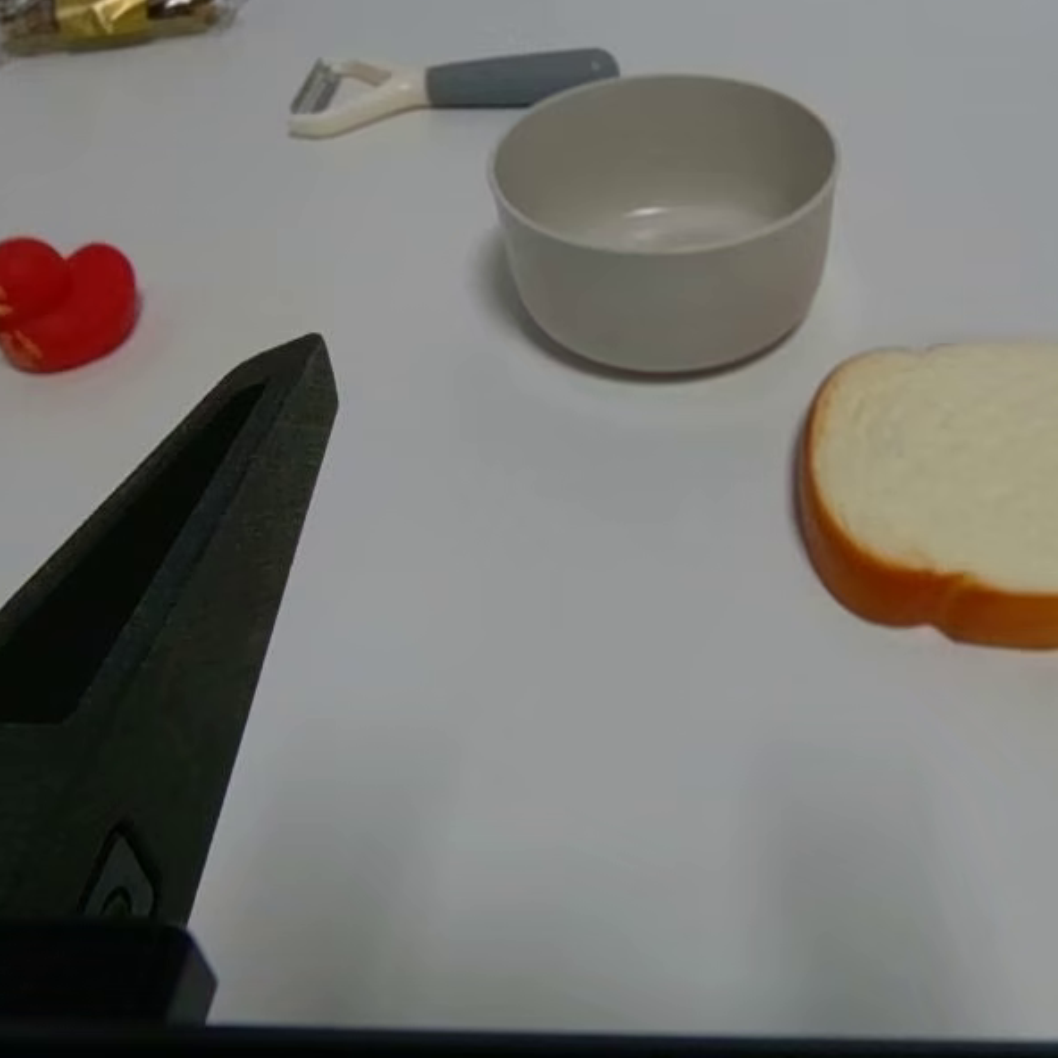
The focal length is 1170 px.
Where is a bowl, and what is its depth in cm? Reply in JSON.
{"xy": [665, 217], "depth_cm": 44.1}
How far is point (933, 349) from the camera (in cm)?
35.6
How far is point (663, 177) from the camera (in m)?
0.438
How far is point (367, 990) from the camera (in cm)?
24.0
